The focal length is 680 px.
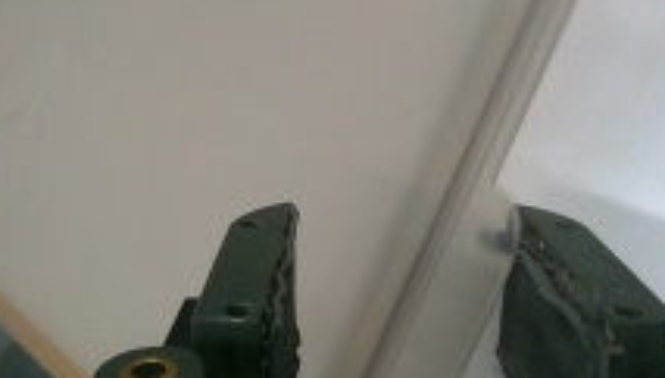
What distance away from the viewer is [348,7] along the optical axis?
0.529 ft

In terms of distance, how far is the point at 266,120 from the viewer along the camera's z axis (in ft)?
0.513

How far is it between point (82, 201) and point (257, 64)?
0.056 metres

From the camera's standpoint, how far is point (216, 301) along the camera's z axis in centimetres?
7.4

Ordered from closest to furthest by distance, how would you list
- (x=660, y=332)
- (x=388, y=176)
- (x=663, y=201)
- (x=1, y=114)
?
(x=660, y=332) < (x=663, y=201) < (x=388, y=176) < (x=1, y=114)

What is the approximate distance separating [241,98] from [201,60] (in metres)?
0.020

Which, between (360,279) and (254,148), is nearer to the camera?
(360,279)

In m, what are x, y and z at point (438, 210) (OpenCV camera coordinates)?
(0.020, 0.004, 0.129)

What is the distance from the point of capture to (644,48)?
0.415ft

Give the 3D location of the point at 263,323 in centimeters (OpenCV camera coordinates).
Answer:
(-0.7, 1.4, 7.3)

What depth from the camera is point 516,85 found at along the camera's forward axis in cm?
13.4

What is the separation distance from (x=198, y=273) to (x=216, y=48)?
6.4cm

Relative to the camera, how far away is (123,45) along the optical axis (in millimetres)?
189

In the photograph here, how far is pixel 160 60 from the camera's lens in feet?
0.592

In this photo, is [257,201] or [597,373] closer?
[597,373]

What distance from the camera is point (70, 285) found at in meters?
0.160

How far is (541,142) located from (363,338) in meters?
0.049

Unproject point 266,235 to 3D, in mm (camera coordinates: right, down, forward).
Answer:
(-9, 6, 90)

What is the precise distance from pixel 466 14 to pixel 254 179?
5.8cm

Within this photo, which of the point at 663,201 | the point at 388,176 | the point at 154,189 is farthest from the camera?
the point at 154,189

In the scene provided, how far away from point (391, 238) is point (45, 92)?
0.395 feet

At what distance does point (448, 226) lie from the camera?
127 millimetres

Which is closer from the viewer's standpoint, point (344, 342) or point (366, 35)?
point (344, 342)
